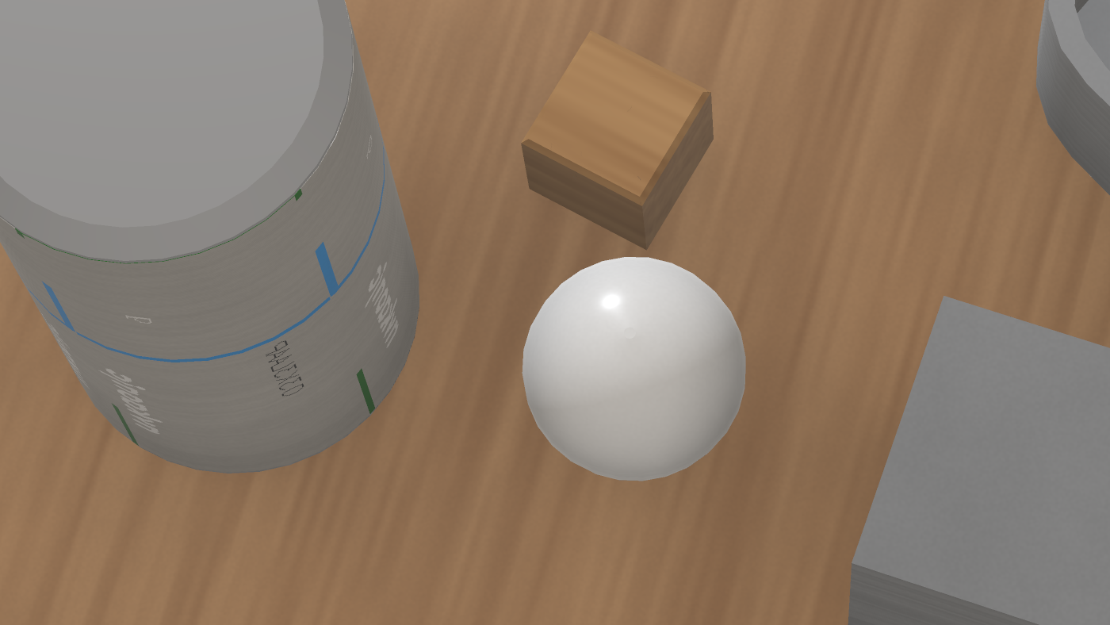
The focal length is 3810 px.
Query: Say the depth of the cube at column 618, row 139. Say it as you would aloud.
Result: Sixty-nine centimetres.
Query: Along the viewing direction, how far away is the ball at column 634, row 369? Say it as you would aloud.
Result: Sixty-six centimetres.
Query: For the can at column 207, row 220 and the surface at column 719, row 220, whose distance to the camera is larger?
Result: The surface at column 719, row 220.
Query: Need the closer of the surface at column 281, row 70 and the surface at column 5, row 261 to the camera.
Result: The surface at column 281, row 70.
